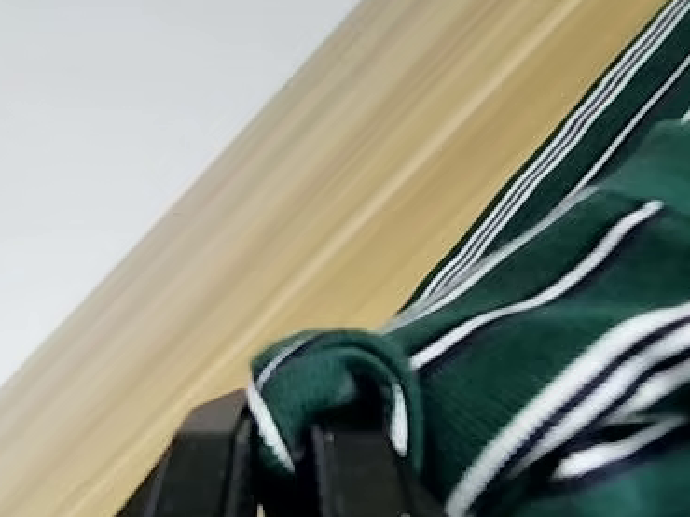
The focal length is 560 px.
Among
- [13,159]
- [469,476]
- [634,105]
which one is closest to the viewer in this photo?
[469,476]

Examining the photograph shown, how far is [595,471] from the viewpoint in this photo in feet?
0.266

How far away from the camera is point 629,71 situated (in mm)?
222

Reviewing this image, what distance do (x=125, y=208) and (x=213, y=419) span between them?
47.0cm

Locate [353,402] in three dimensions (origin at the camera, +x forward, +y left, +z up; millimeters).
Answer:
(80, -1, -21)

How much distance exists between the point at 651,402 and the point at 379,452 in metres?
0.040

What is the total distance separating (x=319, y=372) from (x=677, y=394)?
50mm

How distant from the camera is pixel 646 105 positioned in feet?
0.672

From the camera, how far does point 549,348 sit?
8.5 cm

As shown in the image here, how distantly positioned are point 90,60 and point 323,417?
477 mm

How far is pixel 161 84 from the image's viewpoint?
495 millimetres

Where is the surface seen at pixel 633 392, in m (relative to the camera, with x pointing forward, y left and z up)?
(0.083, -0.040, -0.019)

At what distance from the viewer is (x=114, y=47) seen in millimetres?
473

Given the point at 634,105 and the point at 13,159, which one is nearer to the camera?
the point at 634,105

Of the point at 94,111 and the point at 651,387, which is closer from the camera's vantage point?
the point at 651,387

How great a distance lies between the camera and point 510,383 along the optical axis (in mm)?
84

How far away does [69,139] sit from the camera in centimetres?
47.0

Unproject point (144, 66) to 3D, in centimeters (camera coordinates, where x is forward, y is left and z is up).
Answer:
(48.7, 17.1, 16.2)

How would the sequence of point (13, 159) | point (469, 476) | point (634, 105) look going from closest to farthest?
point (469, 476), point (634, 105), point (13, 159)

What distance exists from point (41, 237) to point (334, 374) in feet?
1.568

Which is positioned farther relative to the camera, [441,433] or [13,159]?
[13,159]

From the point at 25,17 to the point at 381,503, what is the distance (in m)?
0.501

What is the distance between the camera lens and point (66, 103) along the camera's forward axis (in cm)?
46.4
